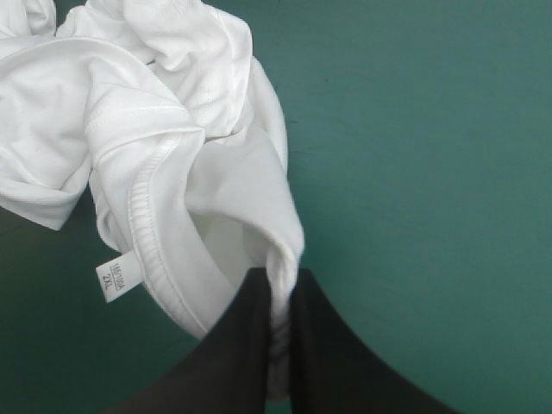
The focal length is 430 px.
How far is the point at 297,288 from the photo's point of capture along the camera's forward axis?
0.104 m

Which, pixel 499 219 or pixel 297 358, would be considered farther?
pixel 499 219

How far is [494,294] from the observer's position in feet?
0.933

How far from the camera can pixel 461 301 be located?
28.5 centimetres

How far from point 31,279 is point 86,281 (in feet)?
0.128

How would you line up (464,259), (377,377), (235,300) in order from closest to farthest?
1. (377,377)
2. (235,300)
3. (464,259)

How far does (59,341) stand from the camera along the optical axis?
295 mm

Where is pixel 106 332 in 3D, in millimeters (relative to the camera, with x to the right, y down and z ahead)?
(-116, 100, 295)

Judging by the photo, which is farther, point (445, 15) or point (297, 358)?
point (445, 15)

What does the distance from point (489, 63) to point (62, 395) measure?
36.9 cm

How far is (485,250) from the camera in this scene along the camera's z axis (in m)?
0.286

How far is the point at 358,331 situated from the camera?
11.33 inches

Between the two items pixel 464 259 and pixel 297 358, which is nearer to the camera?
pixel 297 358

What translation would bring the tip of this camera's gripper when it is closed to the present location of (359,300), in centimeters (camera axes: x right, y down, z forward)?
(5.5, 4.5, 16.6)

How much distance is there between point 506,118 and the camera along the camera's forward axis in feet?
0.954

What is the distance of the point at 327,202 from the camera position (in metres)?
0.293

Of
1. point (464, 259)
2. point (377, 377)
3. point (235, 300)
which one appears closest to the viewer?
point (377, 377)

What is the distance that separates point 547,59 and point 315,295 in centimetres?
28.2

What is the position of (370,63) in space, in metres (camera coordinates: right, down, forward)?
(0.066, -0.086, 0.297)

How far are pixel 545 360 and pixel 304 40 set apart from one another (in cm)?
26.8

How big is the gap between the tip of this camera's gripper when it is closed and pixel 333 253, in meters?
0.173

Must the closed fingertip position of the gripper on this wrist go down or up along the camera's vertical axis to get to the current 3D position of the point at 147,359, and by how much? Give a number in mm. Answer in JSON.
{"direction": "down", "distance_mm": 85}

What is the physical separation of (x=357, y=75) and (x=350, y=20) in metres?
0.039

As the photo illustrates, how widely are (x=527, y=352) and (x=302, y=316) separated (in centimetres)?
26.1

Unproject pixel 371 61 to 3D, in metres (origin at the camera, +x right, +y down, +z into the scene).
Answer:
(0.067, -0.087, 0.297)

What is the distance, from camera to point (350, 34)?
299 millimetres

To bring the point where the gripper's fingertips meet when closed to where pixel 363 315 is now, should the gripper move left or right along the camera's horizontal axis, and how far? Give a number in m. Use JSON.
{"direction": "right", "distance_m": 0.058}
